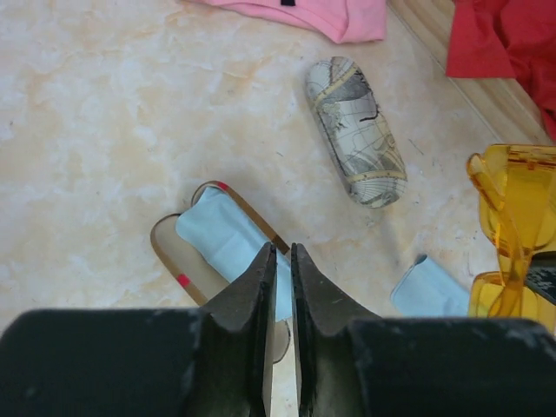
**Question:** Where does the grey map-patterned case at pixel [354, 128] sit laterally compared with the fingertips? Tell me briefly.
**Answer:** 6.6 centimetres to the right, more or less.

**Question:** Along the gripper's pointing direction, how far is the fingertip plane from the grey map-patterned case at pixel [354, 128]? Tell me briefly.
**Answer:** It's 18.7 centimetres.

